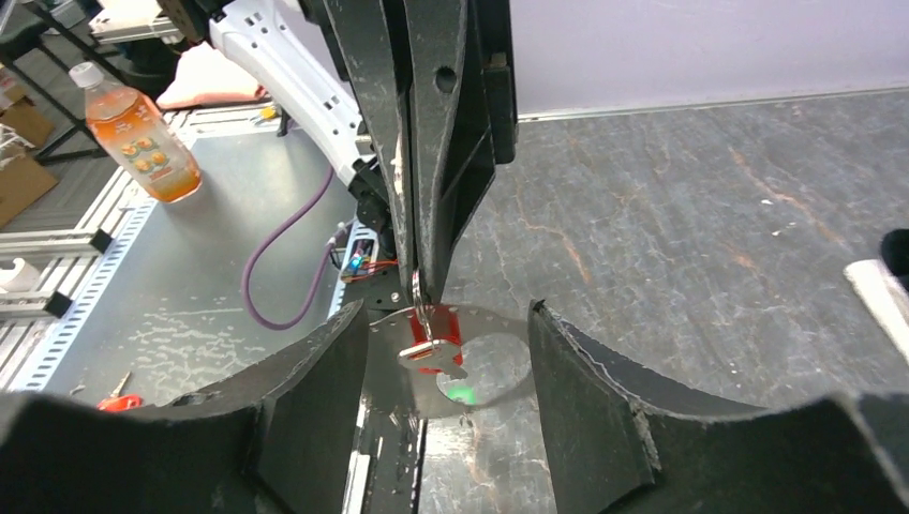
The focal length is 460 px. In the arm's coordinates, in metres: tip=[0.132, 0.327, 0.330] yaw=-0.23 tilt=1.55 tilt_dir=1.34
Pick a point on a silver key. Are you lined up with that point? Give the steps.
Silver key: pixel (433, 353)
Going straight down, the gripper lands at: (501, 500)
Error right in the picture ≈ -0.011 m
Error up in the picture ≈ 0.005 m
Picture right, in the arm's axes = (cos(yaw), sin(yaw)) = (cos(-0.23), sin(-0.23)) = (0.974, -0.228)
Picture up, in the arm's axes = (-sin(yaw), cos(yaw)) = (0.228, 0.974)
Move = error right * picture right + error up * picture up = -0.011 * (0.974, -0.228) + 0.005 * (0.228, 0.974) = (-0.010, 0.007) m
New position = tip + move = (0.132, 0.327) + (-0.010, 0.007) = (0.122, 0.334) m
Distance to move = sqrt((-0.010)^2 + 0.007^2) = 0.012 m
Lined up (within 0.02 m)? 0.012 < 0.02, so yes
